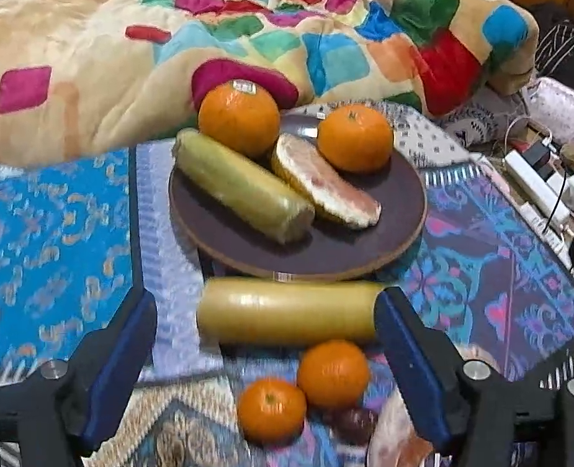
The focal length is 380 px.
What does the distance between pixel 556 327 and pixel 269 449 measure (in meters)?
0.22

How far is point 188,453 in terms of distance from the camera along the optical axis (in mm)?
167

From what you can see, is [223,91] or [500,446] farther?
[223,91]

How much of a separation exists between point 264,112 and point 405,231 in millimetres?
141

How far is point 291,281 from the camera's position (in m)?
0.22

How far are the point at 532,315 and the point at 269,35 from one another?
0.58 meters

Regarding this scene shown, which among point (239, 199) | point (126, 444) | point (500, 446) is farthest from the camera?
point (239, 199)

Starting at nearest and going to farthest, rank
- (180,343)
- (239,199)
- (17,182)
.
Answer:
(180,343) < (239,199) < (17,182)

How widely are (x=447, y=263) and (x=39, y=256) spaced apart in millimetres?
302

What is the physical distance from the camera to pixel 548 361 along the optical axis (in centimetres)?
21.1

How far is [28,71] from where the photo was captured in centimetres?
44.4

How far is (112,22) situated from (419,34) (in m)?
0.61

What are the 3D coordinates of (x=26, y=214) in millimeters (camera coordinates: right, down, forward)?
(-211, -10, 259)

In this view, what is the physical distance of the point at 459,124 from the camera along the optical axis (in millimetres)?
679

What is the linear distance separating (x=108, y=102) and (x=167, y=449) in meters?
0.45

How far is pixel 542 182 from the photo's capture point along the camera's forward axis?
1.993ft

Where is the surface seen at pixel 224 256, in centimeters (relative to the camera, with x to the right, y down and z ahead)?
(-3.8, 1.4, 23.0)

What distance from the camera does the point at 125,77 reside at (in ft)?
1.58

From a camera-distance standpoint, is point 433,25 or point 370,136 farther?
point 433,25

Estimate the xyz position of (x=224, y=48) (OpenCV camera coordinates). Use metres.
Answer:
(-0.094, -0.278, 0.525)

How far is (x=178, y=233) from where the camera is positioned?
26.6 cm

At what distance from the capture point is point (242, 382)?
19.8 centimetres

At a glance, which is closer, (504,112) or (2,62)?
(2,62)
